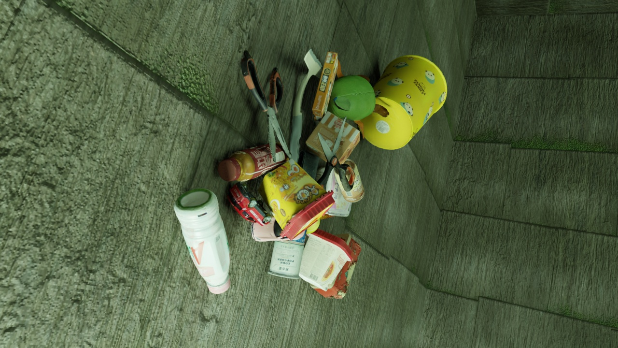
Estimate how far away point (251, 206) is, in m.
0.832
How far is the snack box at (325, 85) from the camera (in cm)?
106.9
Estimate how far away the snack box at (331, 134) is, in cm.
106.8
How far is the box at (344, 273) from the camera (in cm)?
122.9
